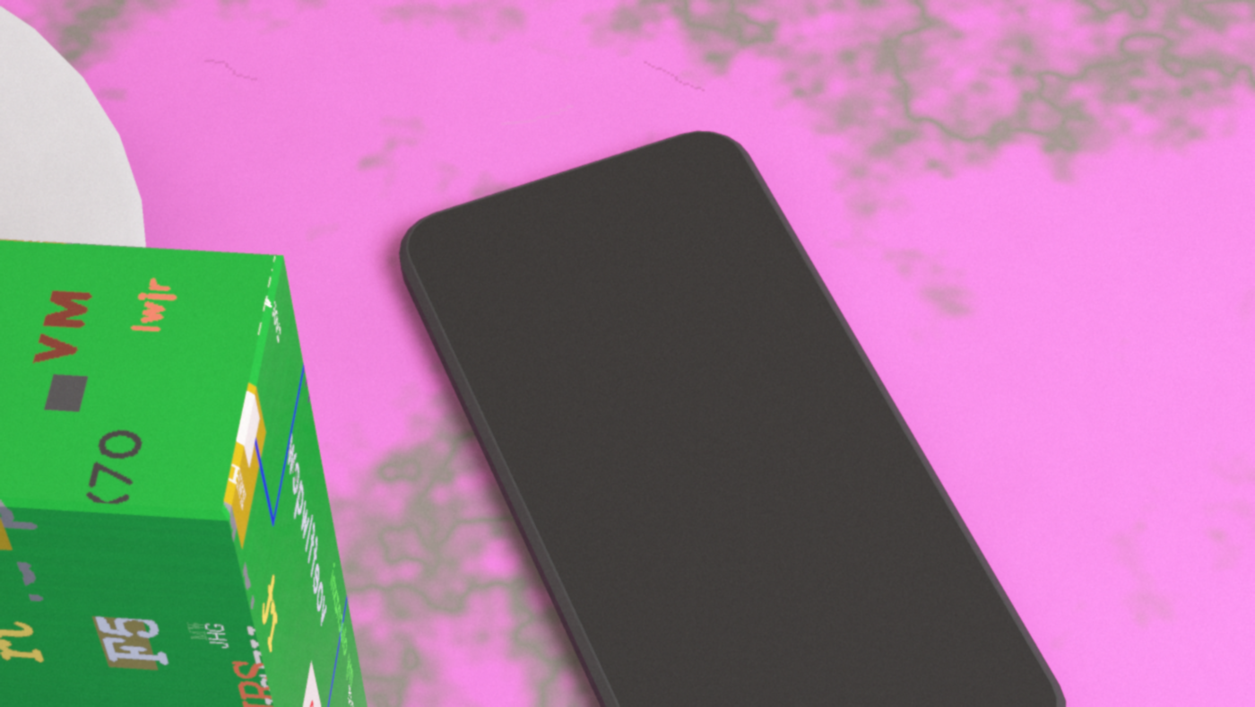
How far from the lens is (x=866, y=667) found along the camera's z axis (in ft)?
1.553

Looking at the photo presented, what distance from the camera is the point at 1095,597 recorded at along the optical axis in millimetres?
491

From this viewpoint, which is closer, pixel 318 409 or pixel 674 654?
pixel 674 654

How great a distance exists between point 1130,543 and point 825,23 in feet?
0.474

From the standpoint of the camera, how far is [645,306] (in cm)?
52.3

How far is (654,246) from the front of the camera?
1.747 ft

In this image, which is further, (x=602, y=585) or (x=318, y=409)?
(x=318, y=409)

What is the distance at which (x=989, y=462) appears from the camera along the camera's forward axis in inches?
20.07

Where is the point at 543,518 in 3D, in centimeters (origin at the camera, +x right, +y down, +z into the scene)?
(-1.6, 3.1, 49.4)

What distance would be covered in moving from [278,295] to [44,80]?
24.1 cm

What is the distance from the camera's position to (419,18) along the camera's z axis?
583mm

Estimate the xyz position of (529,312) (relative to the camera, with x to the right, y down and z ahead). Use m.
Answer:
(-0.019, -0.008, 0.523)

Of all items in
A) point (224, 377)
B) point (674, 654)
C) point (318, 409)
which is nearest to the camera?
point (224, 377)

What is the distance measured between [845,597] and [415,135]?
0.147m

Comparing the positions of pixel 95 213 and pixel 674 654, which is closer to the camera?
pixel 674 654

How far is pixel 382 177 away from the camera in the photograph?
1.822 feet

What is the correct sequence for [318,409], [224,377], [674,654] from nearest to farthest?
[224,377]
[674,654]
[318,409]

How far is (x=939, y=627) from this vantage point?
1.569ft

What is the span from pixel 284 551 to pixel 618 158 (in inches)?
8.70

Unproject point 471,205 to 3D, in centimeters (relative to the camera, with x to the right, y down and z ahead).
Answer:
(-3.2, -3.0, 54.0)

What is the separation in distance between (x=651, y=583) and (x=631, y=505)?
17 mm

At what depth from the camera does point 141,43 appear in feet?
1.901
